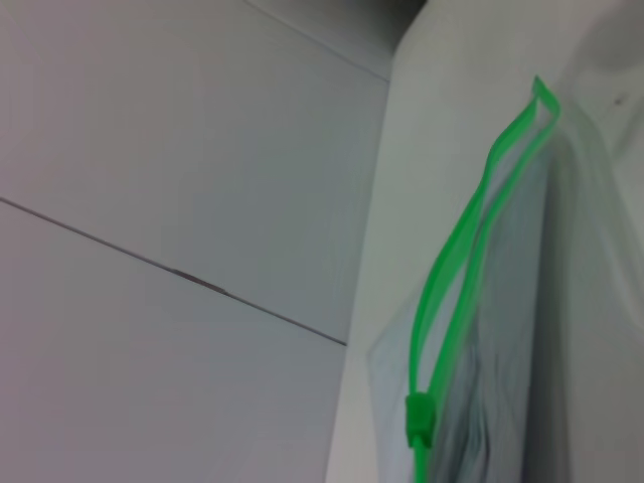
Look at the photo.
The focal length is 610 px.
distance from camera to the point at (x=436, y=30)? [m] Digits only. 0.700
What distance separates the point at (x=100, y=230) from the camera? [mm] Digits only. 518
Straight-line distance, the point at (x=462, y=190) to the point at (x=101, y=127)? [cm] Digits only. 33.2
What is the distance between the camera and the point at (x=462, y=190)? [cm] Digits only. 47.1
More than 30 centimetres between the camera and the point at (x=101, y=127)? yep
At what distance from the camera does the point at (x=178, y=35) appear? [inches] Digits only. 26.5
